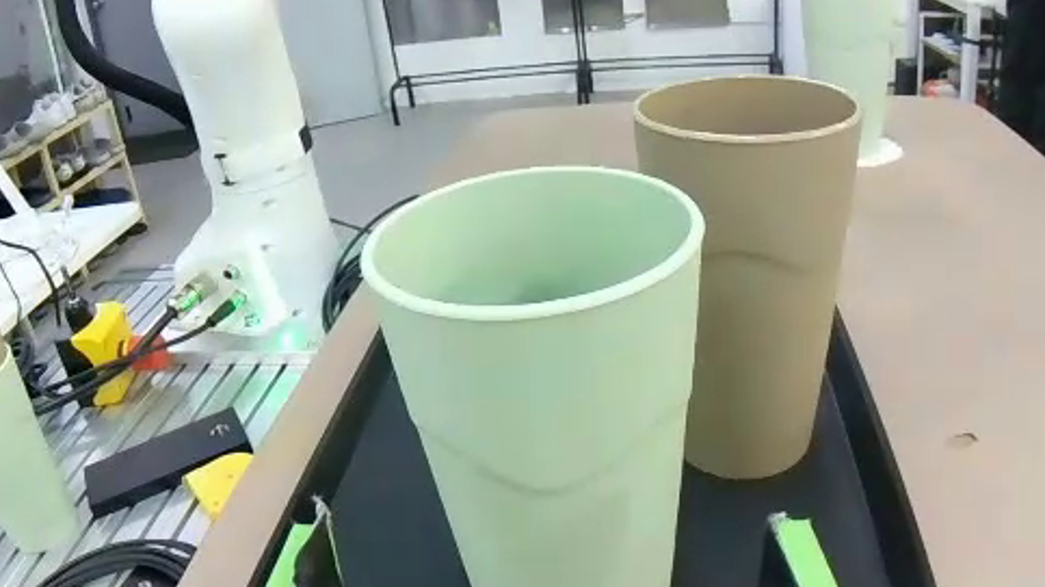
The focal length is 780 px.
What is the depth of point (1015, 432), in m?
0.332
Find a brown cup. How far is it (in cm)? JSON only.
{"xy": [758, 148], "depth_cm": 24.2}
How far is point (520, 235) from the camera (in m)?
0.236
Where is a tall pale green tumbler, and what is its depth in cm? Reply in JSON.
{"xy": [503, 384], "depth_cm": 17.1}
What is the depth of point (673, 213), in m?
0.206
